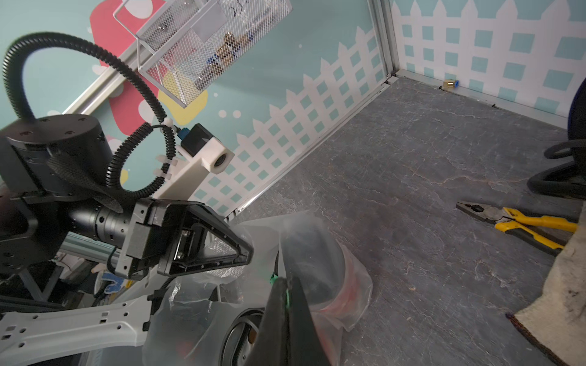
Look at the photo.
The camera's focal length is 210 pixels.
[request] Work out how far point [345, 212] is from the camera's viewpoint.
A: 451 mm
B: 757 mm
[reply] A
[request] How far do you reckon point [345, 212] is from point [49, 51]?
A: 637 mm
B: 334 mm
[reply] A
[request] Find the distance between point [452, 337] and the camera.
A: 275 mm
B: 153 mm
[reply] A
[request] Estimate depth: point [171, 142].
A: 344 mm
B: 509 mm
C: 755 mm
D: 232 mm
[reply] D
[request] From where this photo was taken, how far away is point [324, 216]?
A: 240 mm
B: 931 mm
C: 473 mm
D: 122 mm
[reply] C
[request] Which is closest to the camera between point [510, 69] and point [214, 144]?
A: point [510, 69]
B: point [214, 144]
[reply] B
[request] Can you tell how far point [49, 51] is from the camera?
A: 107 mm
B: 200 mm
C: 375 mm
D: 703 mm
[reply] C
